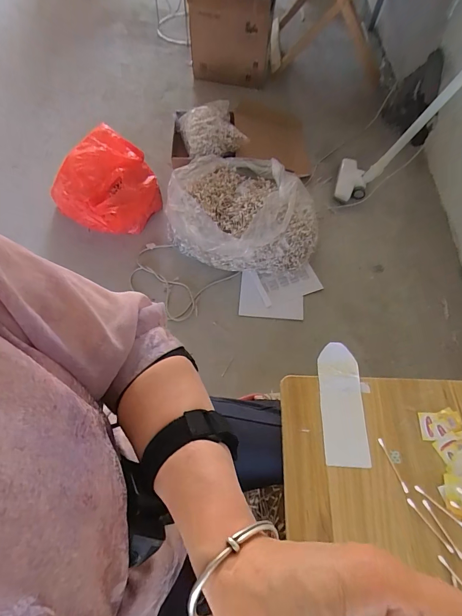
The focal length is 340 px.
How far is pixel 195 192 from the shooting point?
46.58 inches

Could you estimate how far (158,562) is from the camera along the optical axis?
0.319 m

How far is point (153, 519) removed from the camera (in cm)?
23.5

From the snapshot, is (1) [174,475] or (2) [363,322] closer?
(1) [174,475]

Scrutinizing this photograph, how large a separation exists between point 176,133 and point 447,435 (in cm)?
157.2

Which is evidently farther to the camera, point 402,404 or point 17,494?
point 402,404

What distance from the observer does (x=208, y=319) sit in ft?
3.815

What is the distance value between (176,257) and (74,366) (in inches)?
42.87

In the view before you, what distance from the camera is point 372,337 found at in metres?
1.156

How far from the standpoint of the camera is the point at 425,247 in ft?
4.313

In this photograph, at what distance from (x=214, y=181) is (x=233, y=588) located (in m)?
1.278

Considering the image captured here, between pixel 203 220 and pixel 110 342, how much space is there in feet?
3.031

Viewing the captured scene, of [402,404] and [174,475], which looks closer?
[174,475]

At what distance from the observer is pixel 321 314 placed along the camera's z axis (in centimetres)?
116.9

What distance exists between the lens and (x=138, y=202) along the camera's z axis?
127.9 cm

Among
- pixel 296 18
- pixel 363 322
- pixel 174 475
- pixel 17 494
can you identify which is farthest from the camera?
pixel 296 18

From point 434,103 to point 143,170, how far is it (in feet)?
3.346

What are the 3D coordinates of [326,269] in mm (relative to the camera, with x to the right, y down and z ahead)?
(355, -142, 1274)

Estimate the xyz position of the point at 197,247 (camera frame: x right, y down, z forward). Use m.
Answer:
(-0.119, -0.211, 1.192)

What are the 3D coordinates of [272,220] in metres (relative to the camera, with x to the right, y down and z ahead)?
(0.134, -0.280, 1.097)

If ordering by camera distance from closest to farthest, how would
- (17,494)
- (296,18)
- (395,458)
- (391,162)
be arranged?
(17,494)
(395,458)
(391,162)
(296,18)

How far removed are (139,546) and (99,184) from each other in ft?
4.058

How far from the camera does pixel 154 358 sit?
0.926ft
